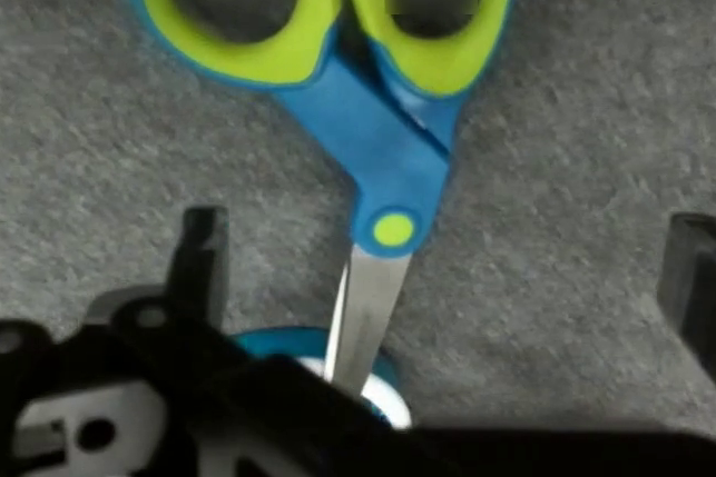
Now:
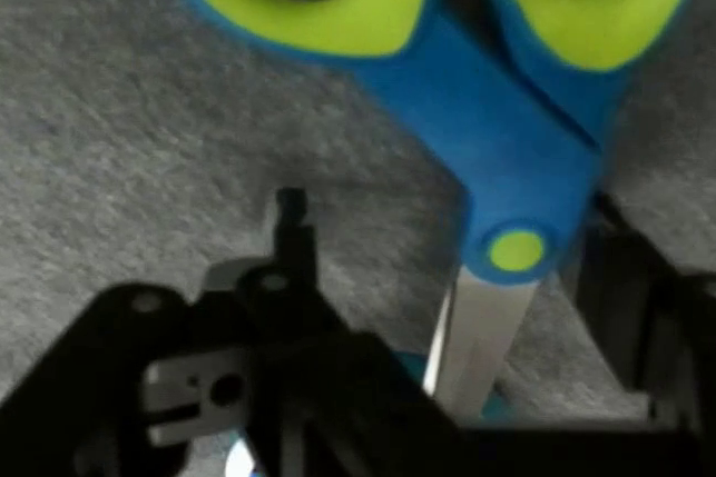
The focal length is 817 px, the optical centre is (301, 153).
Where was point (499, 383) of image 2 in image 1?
[386, 348]
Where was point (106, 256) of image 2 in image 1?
[75, 248]
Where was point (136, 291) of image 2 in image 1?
on the gripper
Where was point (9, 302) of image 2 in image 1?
out of view
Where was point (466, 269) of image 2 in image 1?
[358, 246]
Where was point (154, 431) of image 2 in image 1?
on the gripper
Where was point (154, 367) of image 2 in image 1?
on the gripper
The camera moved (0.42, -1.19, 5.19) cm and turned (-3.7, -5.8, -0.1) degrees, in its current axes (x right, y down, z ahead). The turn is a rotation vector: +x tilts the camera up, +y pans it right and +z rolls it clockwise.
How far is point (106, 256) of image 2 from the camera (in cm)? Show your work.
Same point in image 1: (75, 248)
Lens distortion: small
Corrected for the turn = (75, 248) rotated by (3.7, 5.8, 0.1) degrees = (163, 193)
Disparity in y = 193 - 256 = -63 px
Pixels from centre = 193 - 153 = 40 px
Depth = (focal length * move down - pixels from centre * move ahead) / disparity = (817 * (-1.19) - 40 * 5.19) / (-63) = (-972.23 - 207.6) / (-63) = -1179.83 / (-63) = 18.7 cm
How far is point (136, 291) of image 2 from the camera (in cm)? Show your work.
Same point in image 1: it moves with the camera, so can't triangulate
Estimated depth: about 11.6 cm
